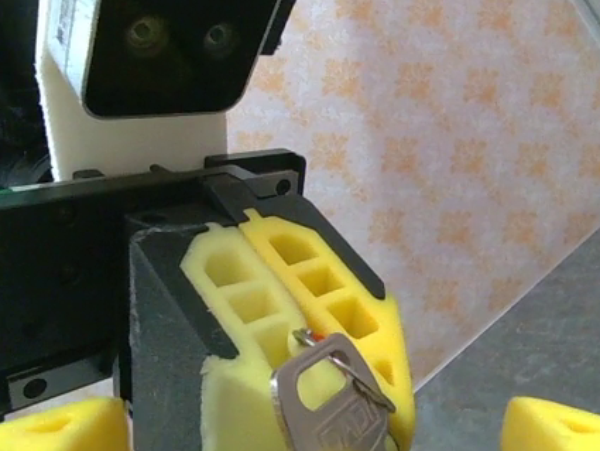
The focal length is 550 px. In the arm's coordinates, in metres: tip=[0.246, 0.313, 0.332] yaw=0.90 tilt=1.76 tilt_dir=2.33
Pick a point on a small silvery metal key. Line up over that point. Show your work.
Small silvery metal key: pixel (338, 438)
Spot straight below the gripper: (336, 448)
Error right in the image ≈ -0.001 m
Error up in the image ≈ 0.004 m
Image right, in the arm's axes = (cos(yaw), sin(yaw)) = (cos(0.90), sin(0.90)) = (0.622, 0.783)
Image up, in the arm's axes = (-sin(yaw), cos(yaw)) = (-0.783, 0.622)
Move = error right × image right + error up × image up = -0.001 × (0.622, 0.783) + 0.004 × (-0.783, 0.622) = (-0.004, 0.002) m
New position = tip + move = (0.246, 0.313) + (-0.004, 0.002) = (0.242, 0.315) m
Distance to move = √((-0.004)² + 0.002²) = 0.004 m
Lined up before moving (within 0.02 m)? 0.004 < 0.02, so yes
